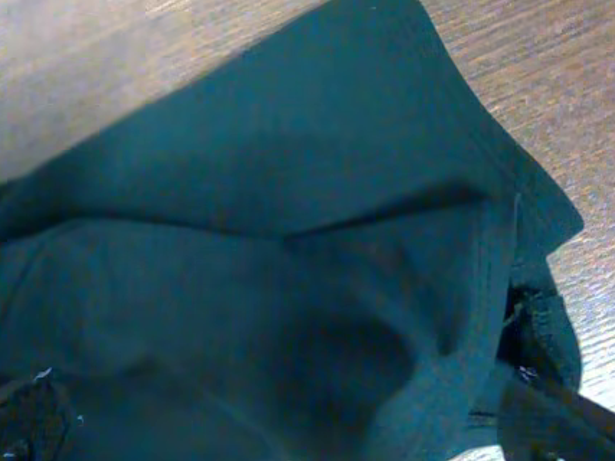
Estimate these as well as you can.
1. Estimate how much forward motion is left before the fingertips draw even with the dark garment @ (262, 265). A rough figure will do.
0.08 m ahead.
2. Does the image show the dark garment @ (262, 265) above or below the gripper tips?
In the image, the dark garment @ (262, 265) is above the gripper tips.
